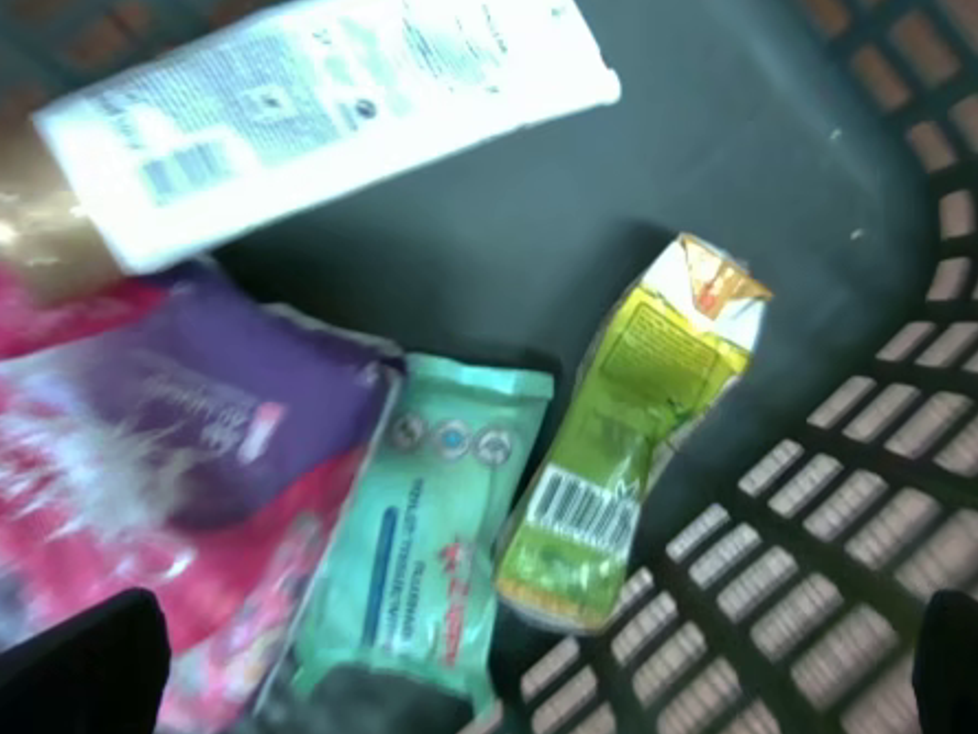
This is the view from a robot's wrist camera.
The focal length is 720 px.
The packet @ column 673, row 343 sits 15.1 cm from the gripper's fingertips.
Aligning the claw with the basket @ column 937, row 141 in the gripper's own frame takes 15.1 cm right and 3.6 cm up.
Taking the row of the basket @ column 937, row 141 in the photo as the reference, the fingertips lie below it.
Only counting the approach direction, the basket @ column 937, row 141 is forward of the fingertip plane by 20.3 cm.
